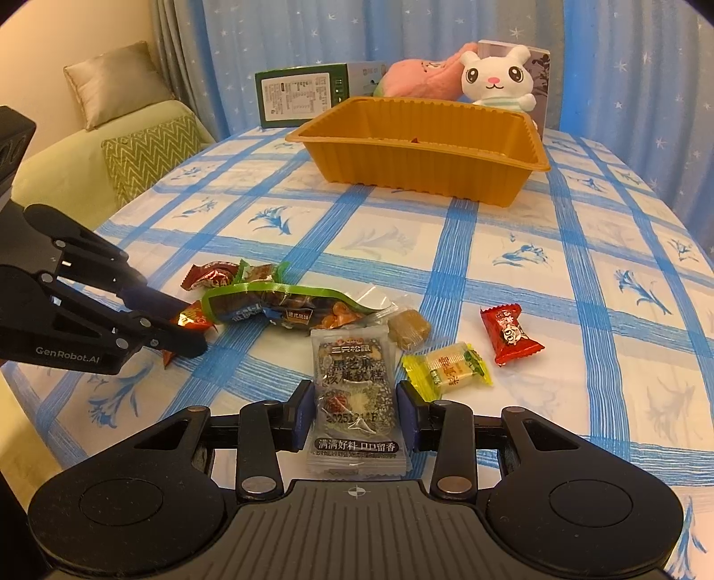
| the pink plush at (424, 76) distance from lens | 0.516 metres. |
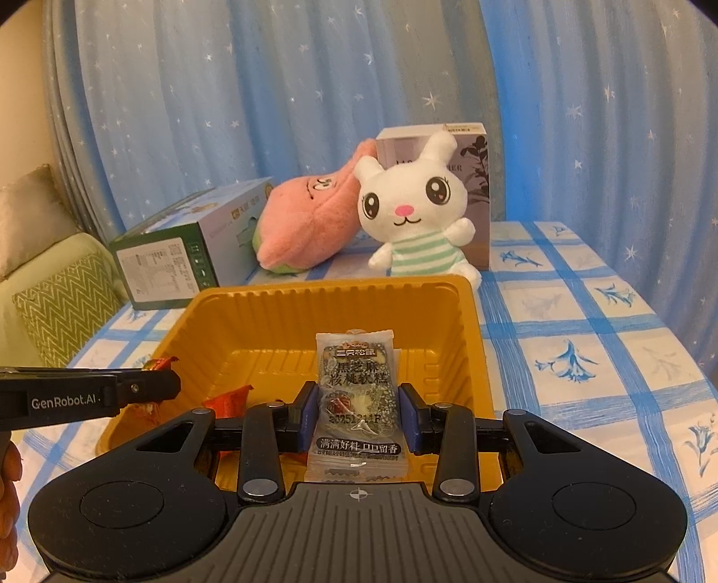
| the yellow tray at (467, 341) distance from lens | 0.222 metres. |
